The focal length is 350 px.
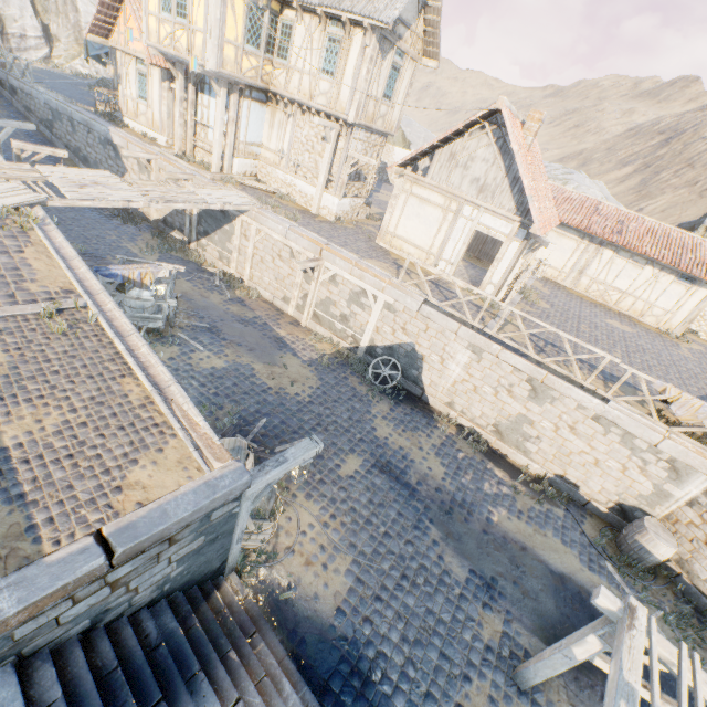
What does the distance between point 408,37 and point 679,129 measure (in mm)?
71668

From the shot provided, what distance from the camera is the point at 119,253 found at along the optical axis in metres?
14.9

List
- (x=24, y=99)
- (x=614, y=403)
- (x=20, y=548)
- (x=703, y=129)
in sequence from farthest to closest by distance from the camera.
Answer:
(x=703, y=129) > (x=24, y=99) > (x=614, y=403) > (x=20, y=548)

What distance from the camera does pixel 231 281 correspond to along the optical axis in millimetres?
15500

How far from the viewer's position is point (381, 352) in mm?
13352

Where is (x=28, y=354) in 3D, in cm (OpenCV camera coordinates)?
(-495, 1, 538)

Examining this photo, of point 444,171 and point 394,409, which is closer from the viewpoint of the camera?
point 394,409

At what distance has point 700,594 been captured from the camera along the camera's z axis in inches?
366

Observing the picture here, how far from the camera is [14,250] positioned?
24.0ft

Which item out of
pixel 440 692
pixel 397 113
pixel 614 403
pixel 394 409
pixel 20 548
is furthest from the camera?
pixel 397 113

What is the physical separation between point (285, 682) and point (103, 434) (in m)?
4.67

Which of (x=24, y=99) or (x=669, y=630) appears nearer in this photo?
(x=669, y=630)

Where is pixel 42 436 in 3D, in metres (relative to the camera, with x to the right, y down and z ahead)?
(-3.90, 1.05, 4.44)

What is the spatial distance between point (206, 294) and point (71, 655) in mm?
12215

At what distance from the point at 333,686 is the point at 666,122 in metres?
94.3

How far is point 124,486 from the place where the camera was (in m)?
4.25

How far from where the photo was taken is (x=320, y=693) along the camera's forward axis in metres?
5.77

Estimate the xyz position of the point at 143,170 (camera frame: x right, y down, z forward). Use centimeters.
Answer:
(-1023, -889, 1719)

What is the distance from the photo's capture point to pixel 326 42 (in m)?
13.6

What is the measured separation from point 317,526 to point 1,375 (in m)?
6.27

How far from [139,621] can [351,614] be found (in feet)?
12.3

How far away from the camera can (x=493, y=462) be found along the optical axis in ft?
37.7

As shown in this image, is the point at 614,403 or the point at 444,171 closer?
the point at 614,403
